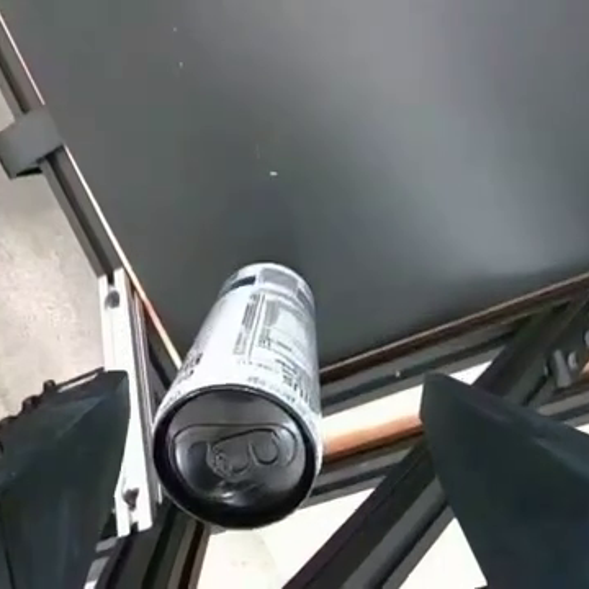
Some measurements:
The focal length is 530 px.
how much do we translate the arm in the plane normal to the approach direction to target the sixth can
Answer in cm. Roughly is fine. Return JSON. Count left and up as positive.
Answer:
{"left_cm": 0, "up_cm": -3}
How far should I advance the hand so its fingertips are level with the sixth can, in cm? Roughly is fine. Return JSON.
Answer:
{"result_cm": 5}
